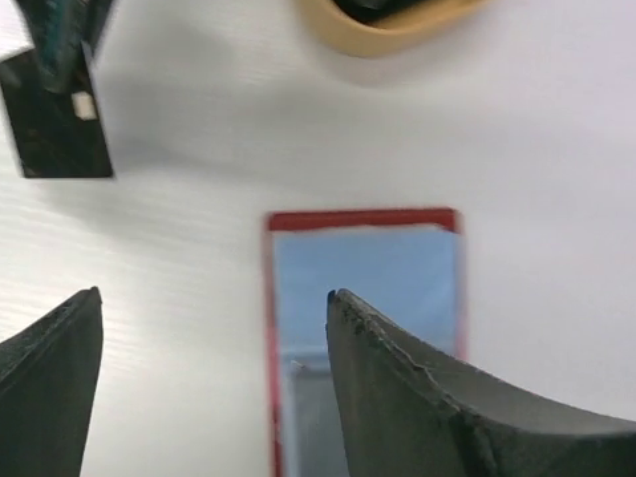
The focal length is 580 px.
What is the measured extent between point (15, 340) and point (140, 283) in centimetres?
19.3

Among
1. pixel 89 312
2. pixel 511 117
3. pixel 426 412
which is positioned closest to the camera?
pixel 426 412

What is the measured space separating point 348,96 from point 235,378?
16.1cm

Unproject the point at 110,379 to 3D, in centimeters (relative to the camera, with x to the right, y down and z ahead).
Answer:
(-10.7, 7.3, 28.4)

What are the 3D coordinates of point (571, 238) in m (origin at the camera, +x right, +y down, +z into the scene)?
(0.135, 0.000, 0.338)

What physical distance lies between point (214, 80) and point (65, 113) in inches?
4.21

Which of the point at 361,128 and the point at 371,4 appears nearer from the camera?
the point at 371,4

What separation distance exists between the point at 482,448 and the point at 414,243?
0.25 meters

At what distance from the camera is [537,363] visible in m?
0.33

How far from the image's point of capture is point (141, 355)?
11.32 inches

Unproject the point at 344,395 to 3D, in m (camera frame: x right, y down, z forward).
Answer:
(0.005, 0.035, 0.132)

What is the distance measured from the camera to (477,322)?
32.6 centimetres

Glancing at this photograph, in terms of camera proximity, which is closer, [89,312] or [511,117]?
[89,312]

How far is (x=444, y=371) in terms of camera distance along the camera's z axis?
9.6 cm

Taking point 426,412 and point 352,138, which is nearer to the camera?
point 426,412

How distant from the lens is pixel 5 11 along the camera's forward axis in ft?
0.90

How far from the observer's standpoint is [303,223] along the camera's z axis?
11.97 inches

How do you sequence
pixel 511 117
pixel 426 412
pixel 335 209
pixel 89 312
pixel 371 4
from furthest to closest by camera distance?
pixel 511 117 → pixel 335 209 → pixel 371 4 → pixel 89 312 → pixel 426 412

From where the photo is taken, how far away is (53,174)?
8.99 inches

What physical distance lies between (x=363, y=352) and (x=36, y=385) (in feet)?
0.20

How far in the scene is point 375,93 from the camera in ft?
1.04

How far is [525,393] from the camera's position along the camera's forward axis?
89mm

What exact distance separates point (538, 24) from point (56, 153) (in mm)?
267
